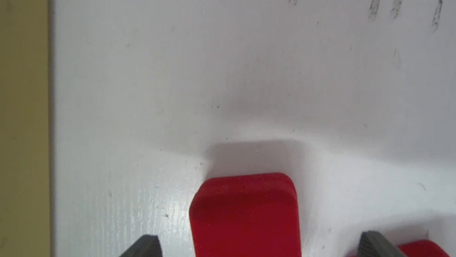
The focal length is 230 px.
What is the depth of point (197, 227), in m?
0.112
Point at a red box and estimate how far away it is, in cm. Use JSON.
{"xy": [245, 238], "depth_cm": 11.4}
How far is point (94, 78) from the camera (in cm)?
12.5
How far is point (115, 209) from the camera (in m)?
0.140
